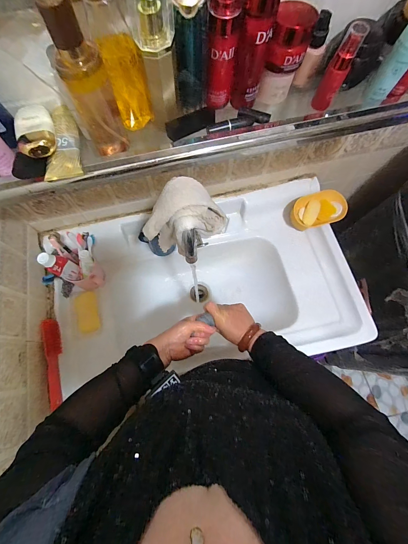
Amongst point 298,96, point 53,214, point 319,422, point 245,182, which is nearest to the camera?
point 319,422

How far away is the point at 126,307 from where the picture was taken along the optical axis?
715mm

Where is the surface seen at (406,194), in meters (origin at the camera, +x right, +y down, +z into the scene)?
(0.535, -0.205, 0.691)

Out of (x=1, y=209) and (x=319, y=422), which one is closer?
(x=319, y=422)

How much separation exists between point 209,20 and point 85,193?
429 mm

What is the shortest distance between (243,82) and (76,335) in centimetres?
65.3

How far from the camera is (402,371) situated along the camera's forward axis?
85.2cm

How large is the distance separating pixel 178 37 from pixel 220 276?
61.9 cm

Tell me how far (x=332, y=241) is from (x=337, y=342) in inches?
10.65

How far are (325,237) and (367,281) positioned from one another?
319mm

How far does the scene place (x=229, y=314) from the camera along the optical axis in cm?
51.7

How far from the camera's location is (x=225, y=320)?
0.51 metres

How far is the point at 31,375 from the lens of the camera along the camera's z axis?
51.7 centimetres

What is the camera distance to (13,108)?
0.35 metres

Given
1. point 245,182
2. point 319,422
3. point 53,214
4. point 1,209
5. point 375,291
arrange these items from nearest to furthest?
point 319,422 → point 1,209 → point 53,214 → point 245,182 → point 375,291

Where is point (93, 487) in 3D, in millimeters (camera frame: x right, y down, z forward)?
(-95, 183, 207)

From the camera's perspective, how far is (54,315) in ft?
2.07

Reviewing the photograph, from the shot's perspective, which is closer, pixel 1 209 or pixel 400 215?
pixel 1 209

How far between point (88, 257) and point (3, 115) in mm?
317

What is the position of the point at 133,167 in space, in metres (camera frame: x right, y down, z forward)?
(-0.111, -0.164, 0.380)

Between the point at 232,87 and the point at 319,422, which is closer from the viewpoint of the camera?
the point at 319,422

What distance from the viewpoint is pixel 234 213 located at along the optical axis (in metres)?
0.74

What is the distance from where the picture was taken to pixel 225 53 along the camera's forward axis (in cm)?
32.2
